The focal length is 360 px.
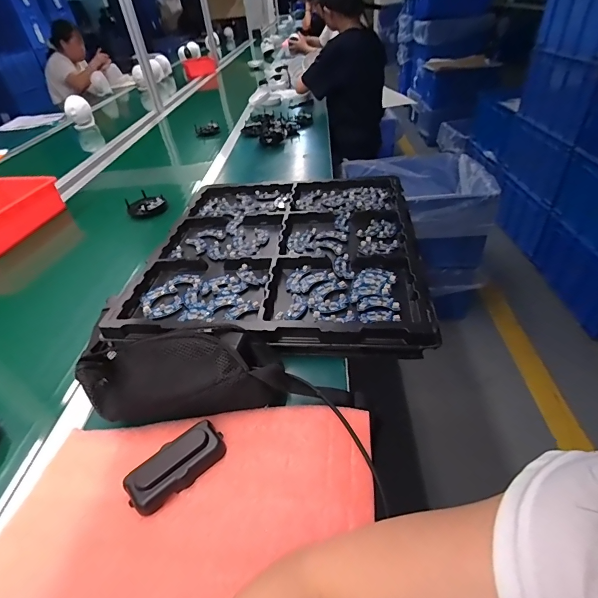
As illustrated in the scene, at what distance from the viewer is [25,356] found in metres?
0.99

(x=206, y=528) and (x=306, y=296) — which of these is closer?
(x=206, y=528)

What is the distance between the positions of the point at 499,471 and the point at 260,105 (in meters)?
1.84

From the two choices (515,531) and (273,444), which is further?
(273,444)

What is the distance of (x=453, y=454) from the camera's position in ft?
4.08

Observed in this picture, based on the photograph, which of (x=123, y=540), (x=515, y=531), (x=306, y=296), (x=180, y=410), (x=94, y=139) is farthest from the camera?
(x=94, y=139)

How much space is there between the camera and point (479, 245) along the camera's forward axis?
4.618ft

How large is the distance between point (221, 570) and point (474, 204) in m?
1.30

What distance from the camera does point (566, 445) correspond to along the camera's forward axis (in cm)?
120.3

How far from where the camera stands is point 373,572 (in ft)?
0.77

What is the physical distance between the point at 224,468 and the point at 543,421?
126.5 cm

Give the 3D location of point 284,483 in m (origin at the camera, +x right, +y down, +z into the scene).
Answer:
(-0.016, 0.199, 0.393)

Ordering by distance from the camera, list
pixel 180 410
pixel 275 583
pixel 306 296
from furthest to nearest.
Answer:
pixel 306 296
pixel 180 410
pixel 275 583

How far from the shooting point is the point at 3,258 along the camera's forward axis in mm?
887

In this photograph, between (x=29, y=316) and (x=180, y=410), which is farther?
(x=29, y=316)

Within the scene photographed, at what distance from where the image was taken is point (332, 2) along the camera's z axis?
1562 mm

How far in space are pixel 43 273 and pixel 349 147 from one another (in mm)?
1567

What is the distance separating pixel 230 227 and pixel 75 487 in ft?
1.80

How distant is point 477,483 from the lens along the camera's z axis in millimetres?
1187

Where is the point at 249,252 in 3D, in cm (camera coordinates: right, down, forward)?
(-9.9, -9.3, 72.4)

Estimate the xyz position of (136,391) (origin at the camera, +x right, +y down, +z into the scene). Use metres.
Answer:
(-0.207, 0.118, 0.465)

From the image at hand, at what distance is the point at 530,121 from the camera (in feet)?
7.08

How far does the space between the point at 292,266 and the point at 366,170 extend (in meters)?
1.18
